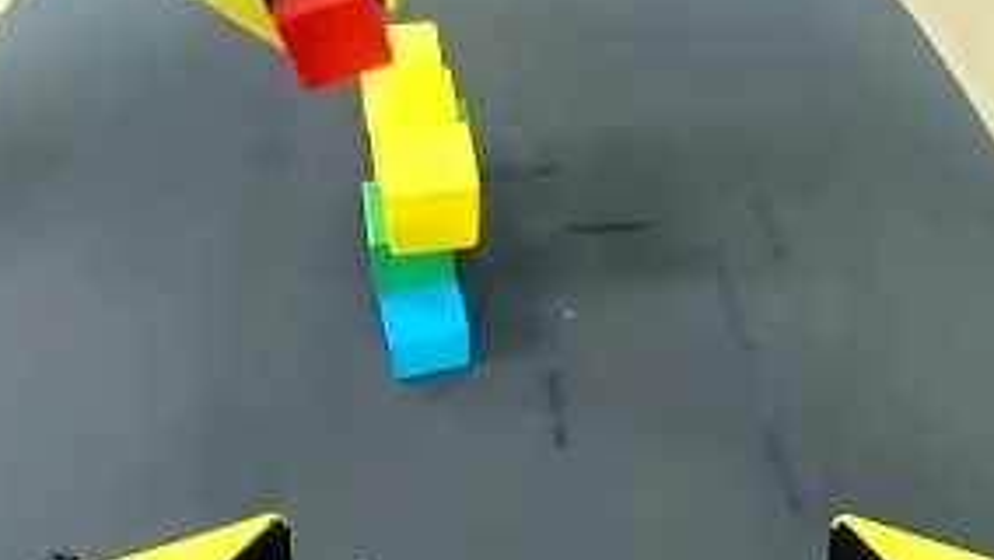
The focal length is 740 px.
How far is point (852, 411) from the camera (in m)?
0.292
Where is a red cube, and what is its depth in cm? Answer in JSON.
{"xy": [334, 33], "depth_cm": 20.5}
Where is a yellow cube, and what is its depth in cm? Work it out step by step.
Pixel: (428, 169)
Edges: (422, 130), (436, 249)
Size in the image = sqrt((436 - 422)**2 + (249 - 130)**2) = 120 px
Physical size ~ 3.9 cm
Distance from the camera = focal length * physical size / size in the image = 740 * 3.9 / 120 = 24.1 cm
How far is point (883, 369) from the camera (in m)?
0.306
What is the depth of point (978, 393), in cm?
30.2
